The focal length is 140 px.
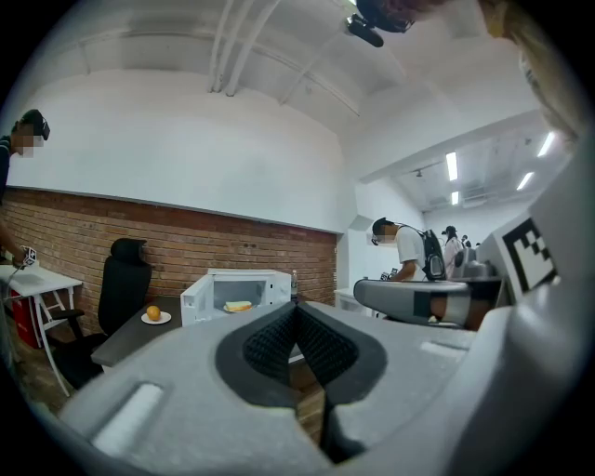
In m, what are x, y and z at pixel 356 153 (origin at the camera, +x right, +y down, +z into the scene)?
(0.846, -1.178, 1.755)

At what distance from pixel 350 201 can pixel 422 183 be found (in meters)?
3.339

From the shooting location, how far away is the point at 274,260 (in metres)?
1.316

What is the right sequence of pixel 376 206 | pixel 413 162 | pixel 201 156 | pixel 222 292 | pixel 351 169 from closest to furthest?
1. pixel 222 292
2. pixel 201 156
3. pixel 413 162
4. pixel 351 169
5. pixel 376 206

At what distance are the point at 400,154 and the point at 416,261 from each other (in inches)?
47.32

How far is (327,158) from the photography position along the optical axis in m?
1.741

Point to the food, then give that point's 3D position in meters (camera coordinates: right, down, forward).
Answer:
(238, 306), at (-0.315, 0.377, 0.673)

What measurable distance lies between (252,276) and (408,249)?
1179mm

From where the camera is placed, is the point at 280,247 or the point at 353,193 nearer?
the point at 280,247

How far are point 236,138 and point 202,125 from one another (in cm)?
35.1

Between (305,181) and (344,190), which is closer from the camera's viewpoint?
(305,181)

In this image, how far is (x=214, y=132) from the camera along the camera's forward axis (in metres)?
0.986

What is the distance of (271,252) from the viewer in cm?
130.9

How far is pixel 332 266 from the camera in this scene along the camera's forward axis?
1.708 meters

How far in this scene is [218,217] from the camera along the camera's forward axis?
109.1cm

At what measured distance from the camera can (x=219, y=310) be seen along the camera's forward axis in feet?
2.181

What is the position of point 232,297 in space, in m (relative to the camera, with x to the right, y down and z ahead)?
(-0.431, 0.416, 0.847)

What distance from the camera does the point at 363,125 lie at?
5.387ft
